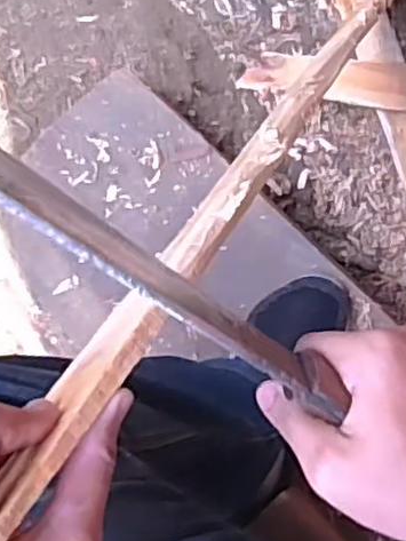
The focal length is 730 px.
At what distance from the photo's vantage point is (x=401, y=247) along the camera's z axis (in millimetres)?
911

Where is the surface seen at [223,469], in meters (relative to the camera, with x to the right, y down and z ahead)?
(0.018, 0.147, 0.579)

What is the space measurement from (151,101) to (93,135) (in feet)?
0.253

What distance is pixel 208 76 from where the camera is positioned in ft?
3.144

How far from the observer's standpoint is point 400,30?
905mm

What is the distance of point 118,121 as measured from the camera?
0.824 m

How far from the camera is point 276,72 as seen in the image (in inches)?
36.27

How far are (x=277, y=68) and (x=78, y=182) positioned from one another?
0.298 meters

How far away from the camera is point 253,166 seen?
1.397 feet

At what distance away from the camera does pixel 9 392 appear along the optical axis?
0.395 meters

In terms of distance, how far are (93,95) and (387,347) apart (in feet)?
2.001

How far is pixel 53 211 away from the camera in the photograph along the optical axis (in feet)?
0.886

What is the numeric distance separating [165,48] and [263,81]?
13.6 centimetres

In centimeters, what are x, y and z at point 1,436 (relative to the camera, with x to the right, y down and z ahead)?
(-6.3, 5.1, 25.4)

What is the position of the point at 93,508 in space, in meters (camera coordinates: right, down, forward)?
(-0.036, 0.080, 0.271)

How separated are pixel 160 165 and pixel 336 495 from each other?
0.552 m

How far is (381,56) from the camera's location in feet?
2.953
